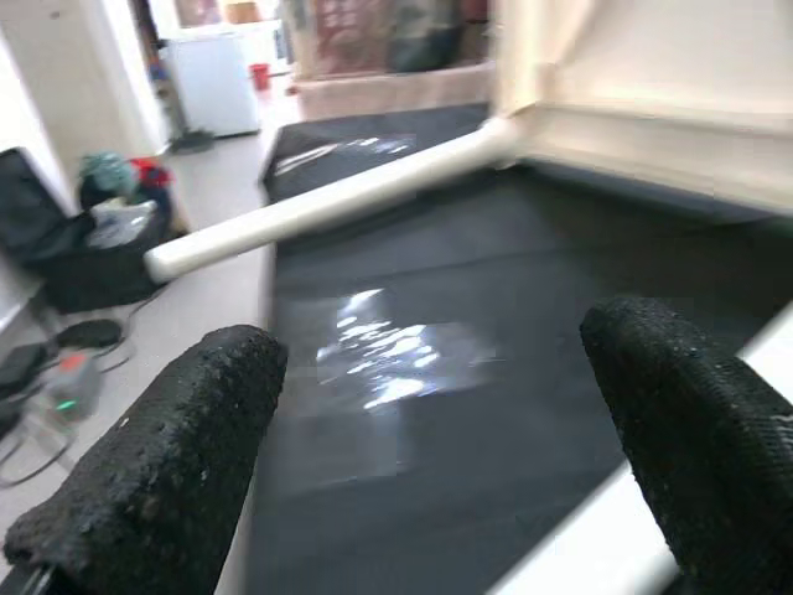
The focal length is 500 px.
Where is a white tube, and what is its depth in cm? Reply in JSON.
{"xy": [376, 189], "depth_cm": 44.4}
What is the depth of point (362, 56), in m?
1.207
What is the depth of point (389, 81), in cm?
121.4
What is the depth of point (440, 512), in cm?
19.0
